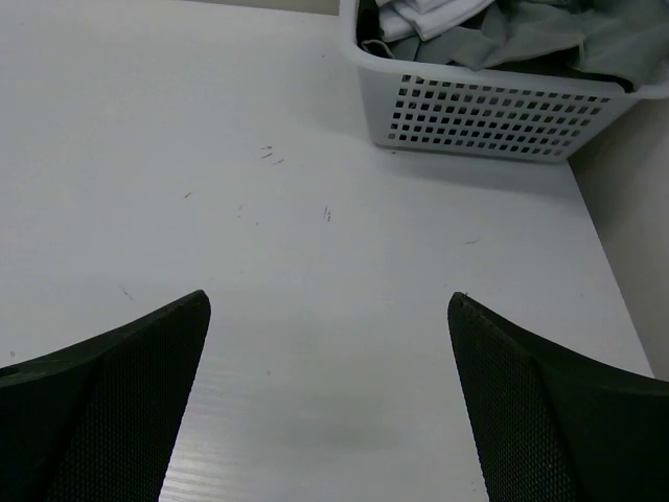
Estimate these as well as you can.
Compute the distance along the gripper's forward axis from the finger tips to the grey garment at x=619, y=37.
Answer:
About 0.237 m.
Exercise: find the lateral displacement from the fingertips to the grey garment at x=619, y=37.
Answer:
0.211 m right to line up with the grey garment at x=619, y=37.
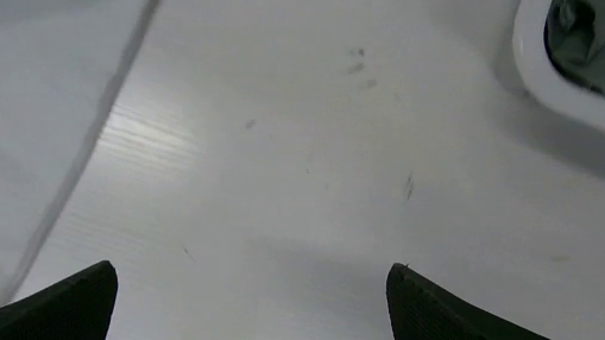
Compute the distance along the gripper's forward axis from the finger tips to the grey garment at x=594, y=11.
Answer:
About 0.141 m.
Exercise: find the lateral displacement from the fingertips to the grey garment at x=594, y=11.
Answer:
0.165 m right to line up with the grey garment at x=594, y=11.
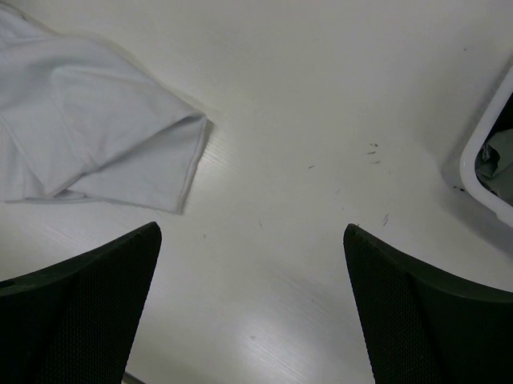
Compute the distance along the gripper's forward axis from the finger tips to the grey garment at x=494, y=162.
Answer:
About 0.155 m.
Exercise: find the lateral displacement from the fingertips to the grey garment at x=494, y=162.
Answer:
0.249 m right to line up with the grey garment at x=494, y=162.
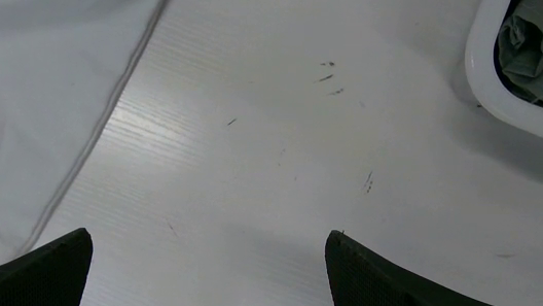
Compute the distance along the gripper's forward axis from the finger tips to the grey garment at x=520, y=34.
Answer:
About 0.127 m.
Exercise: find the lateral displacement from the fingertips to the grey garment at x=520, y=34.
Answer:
0.170 m right to line up with the grey garment at x=520, y=34.
